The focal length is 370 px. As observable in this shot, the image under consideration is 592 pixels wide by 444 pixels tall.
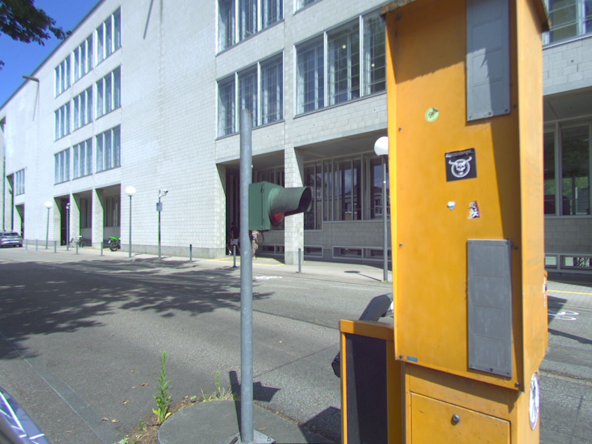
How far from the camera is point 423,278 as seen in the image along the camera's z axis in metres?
10.6

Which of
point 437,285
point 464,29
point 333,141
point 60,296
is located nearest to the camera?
point 464,29

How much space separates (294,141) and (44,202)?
35.4 metres

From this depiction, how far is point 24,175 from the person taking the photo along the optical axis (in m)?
44.4

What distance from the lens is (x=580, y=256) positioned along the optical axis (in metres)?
11.2

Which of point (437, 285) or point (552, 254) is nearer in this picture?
point (437, 285)

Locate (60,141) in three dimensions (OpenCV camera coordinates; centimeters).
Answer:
(-2266, -752, 3570)

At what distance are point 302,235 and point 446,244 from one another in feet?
35.6

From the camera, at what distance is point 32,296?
26.2 ft

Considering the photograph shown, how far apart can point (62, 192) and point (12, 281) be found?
28255mm

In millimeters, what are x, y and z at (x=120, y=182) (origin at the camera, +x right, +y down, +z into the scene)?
(-12377, -2727, 26201)

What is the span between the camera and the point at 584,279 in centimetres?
1002

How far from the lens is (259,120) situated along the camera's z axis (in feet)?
7.79

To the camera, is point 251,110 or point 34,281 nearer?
point 251,110

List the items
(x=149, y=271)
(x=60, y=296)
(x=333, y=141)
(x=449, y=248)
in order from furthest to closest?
(x=333, y=141) → (x=149, y=271) → (x=60, y=296) → (x=449, y=248)

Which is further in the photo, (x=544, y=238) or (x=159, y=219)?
(x=159, y=219)

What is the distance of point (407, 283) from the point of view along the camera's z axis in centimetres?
960

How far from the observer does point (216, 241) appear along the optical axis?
18702mm

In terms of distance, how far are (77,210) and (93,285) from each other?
28.3m

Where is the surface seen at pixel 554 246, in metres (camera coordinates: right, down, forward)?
(7.94, 0.74, 11.26)

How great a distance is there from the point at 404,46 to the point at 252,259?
1723 cm

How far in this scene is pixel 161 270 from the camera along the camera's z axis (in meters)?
13.6

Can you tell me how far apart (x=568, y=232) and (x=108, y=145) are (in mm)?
29521
